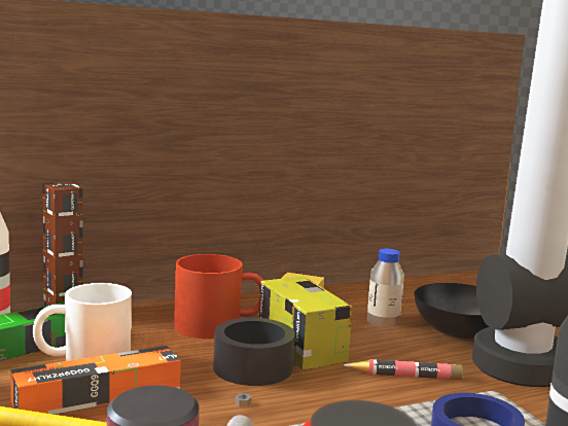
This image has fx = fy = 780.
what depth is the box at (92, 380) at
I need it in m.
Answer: ~0.86 m
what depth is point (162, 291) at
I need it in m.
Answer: ~1.26 m
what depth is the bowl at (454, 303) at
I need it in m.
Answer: ~1.19 m
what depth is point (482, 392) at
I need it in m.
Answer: ~0.94 m
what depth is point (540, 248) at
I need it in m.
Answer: ~0.95 m
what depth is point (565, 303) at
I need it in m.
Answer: ~0.96 m
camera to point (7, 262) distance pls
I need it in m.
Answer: ~1.02 m
